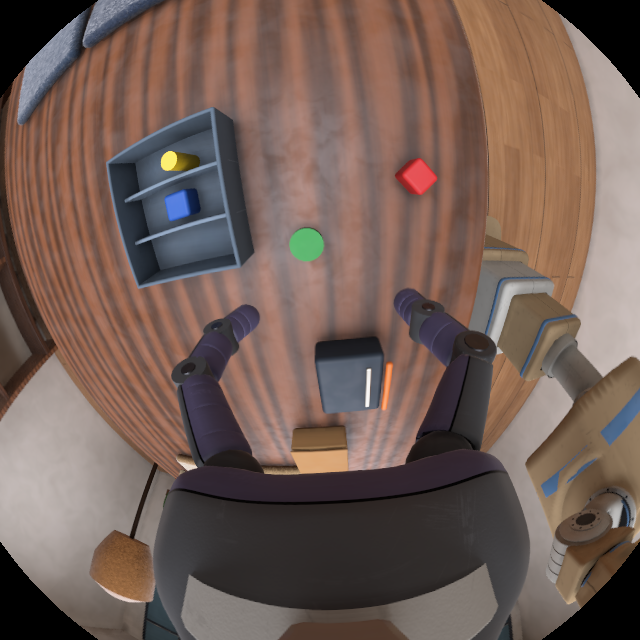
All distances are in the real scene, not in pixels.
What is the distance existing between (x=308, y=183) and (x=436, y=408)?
0.868 feet

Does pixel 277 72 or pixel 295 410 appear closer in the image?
pixel 277 72

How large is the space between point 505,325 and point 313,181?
2.116 ft

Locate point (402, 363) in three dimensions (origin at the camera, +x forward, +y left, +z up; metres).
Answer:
(0.389, -0.144, -0.076)

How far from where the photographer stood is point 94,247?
0.26 metres

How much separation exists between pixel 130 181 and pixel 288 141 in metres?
0.22

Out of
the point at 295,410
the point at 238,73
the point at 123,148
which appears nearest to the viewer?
the point at 238,73

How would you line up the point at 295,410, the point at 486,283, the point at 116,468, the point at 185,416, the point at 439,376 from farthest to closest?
the point at 116,468, the point at 486,283, the point at 295,410, the point at 439,376, the point at 185,416

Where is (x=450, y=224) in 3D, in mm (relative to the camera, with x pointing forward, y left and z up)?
(263, -175, 128)

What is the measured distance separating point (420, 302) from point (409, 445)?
607 millimetres

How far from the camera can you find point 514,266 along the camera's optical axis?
57.2 cm

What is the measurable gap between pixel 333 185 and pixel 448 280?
8.24 inches

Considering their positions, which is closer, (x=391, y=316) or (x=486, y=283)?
(x=391, y=316)

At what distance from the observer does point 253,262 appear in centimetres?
29.4

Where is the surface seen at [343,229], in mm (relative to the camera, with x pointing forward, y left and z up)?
(273, -29, 111)

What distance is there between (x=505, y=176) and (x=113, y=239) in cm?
160.4

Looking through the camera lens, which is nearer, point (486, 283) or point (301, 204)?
point (301, 204)

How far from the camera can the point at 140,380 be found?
16.81 inches

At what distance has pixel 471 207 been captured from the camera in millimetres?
248

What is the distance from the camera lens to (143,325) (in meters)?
0.35

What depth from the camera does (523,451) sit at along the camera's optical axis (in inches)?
70.11

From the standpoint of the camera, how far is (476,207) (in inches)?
9.71

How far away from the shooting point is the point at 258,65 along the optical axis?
15.3 centimetres
